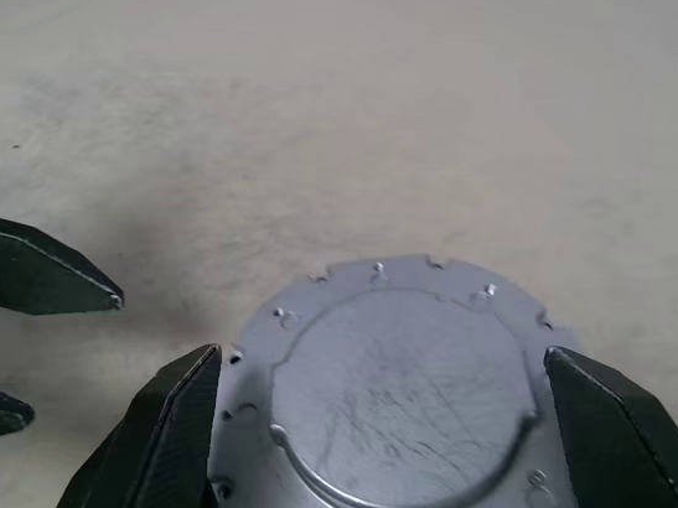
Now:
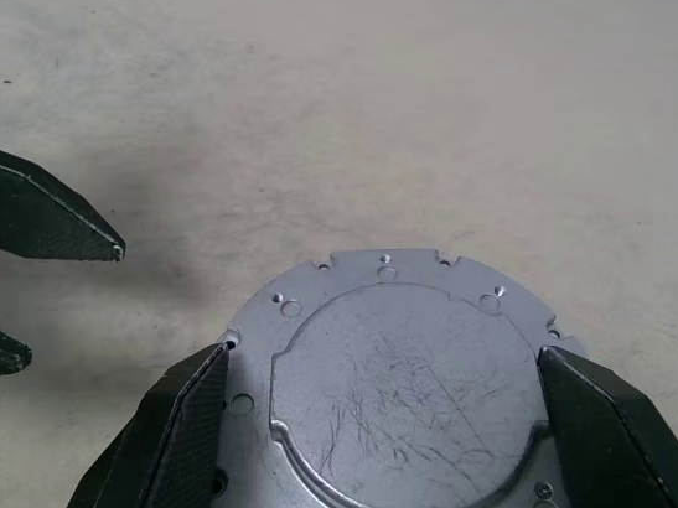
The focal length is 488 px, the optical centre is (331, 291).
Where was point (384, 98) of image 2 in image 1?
[369, 113]
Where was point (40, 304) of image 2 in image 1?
[60, 351]
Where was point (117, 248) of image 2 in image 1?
[115, 297]
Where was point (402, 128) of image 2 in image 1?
[388, 140]
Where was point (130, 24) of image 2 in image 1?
[123, 76]
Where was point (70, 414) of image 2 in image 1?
hidden
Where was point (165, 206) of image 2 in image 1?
[168, 244]
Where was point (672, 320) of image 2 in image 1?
[673, 296]
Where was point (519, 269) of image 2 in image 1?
[514, 264]
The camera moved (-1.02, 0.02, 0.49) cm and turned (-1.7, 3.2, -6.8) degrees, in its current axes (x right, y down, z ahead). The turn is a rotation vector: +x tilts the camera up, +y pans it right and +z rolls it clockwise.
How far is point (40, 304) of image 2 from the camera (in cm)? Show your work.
In image 1: (60, 351)
Lens distortion: small
Without the rotation = (60, 351) rotated by (1.7, -3.2, 6.8) degrees = (19, 303)
Parallax in x = 19 - 40 = -21 px
Pixels from centre = 19 - 331 = -312 px
Depth = (focal length * move right - pixels from centre * move ahead) / parallax = (488 * (-1.02) - (-312) * 0.49) / (-21) = (-497.76 - (-152.88)) / (-21) = -344.88 / (-21) = 16.4 cm
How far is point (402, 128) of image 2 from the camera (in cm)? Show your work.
In image 1: (388, 140)
Lens distortion: small
Without the rotation = (388, 140) rotated by (1.7, -3.2, 6.8) degrees = (379, 131)
Parallax in x = 379 - 402 = -23 px
Pixels from centre = 379 - 331 = 48 px
Depth = (focal length * move right - pixels from centre * move ahead) / parallax = (488 * (-1.02) - 48 * 0.49) / (-23) = (-497.76 - 23.52) / (-23) = -521.28 / (-23) = 22.7 cm
